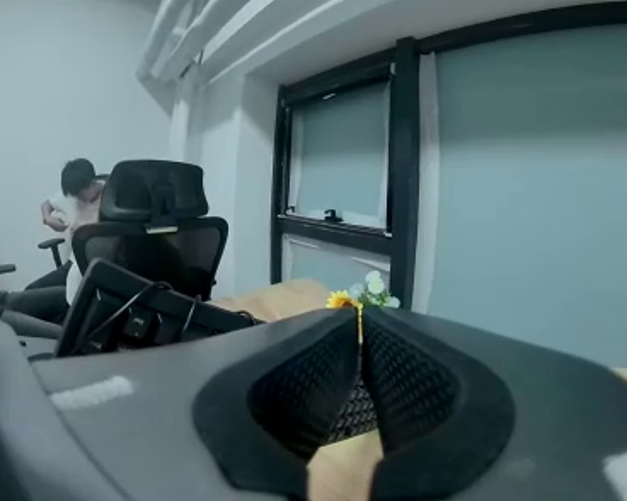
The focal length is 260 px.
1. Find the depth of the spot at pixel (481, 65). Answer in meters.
0.666 metres
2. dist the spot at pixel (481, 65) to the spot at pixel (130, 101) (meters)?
2.434 metres
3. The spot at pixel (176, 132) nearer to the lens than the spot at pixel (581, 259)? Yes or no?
no
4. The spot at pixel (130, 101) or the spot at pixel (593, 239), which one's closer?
the spot at pixel (593, 239)
